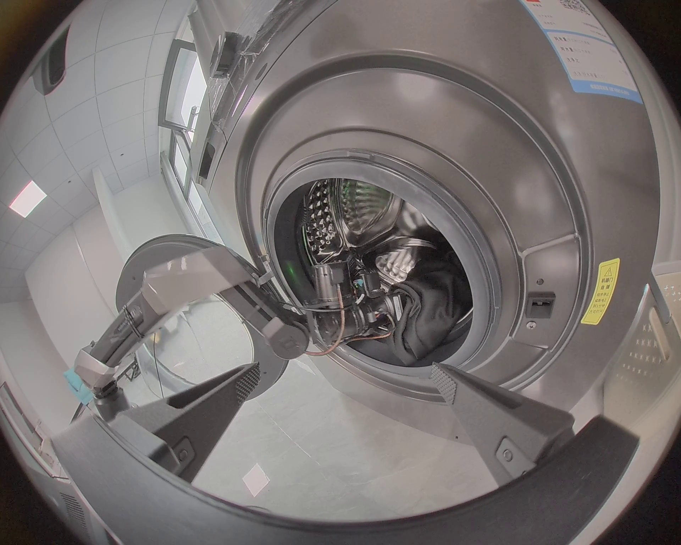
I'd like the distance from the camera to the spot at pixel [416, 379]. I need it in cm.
Around 25.0 cm.

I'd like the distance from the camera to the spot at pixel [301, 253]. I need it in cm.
Around 33.1 cm.

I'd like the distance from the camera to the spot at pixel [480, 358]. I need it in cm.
Around 15.5 cm.

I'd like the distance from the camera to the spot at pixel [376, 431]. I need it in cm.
Around 42.6 cm.

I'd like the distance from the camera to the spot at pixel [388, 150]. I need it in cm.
Around 11.4 cm.

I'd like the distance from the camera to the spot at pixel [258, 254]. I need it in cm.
Around 34.5 cm.

